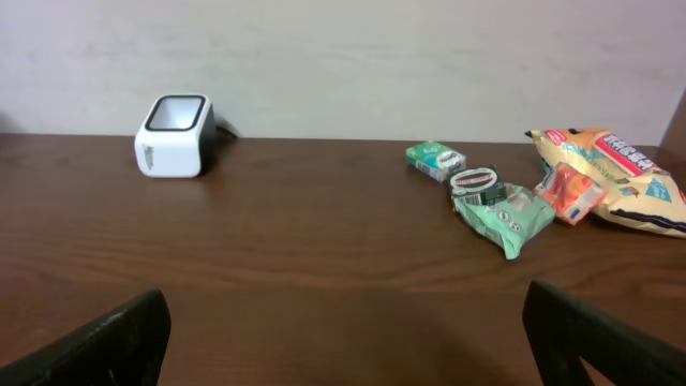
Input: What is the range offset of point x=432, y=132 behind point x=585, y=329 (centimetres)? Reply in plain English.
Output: My estimate is 55.1 cm.
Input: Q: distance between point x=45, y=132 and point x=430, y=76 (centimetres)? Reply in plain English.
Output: About 68.4 cm, straight-line.
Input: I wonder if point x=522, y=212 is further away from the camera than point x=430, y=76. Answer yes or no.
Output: no
